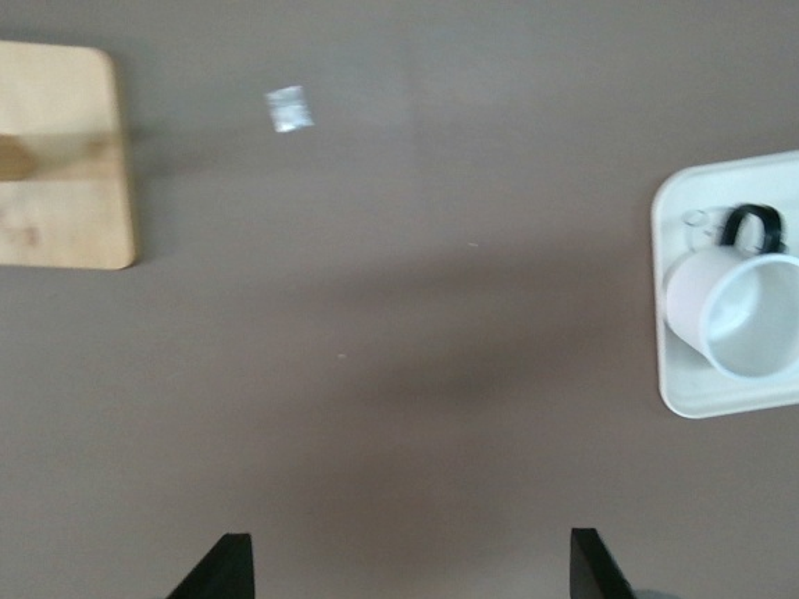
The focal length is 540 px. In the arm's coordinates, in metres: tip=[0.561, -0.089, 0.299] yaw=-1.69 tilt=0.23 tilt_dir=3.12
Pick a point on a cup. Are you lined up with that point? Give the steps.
Cup: at (755, 313)
Going straight down, the gripper lands at: (427, 301)
Gap right in the picture ≈ 0.284 m
Gap up in the picture ≈ -0.018 m
Picture right, in the arm's axes = (cos(yaw), sin(yaw)) = (cos(-1.69), sin(-1.69)) = (-0.119, -0.993)
Picture up, in the arm's axes = (-sin(yaw), cos(yaw)) = (0.993, -0.119)
Move = gap right * picture right + gap up * picture up = 0.284 * (-0.119, -0.993) + (-0.018) * (0.993, -0.119) = (-0.052, -0.280) m
Goal = tip + move = (0.561, -0.089) + (-0.052, -0.280) = (0.509, -0.369) m
Length of the move = sqrt((-0.052)^2 + (-0.280)^2) = 0.285 m
Lined up (within 0.02 m)? 0.285 >= 0.02, so no
